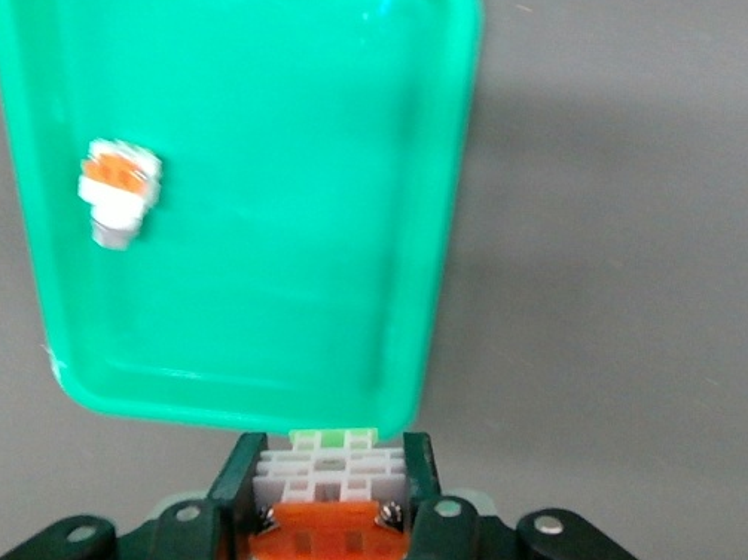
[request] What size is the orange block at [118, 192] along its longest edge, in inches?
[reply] Roughly 2.6in.
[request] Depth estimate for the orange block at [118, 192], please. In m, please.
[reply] It's 0.352m away.
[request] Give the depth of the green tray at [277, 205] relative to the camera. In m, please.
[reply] 0.382m from the camera.
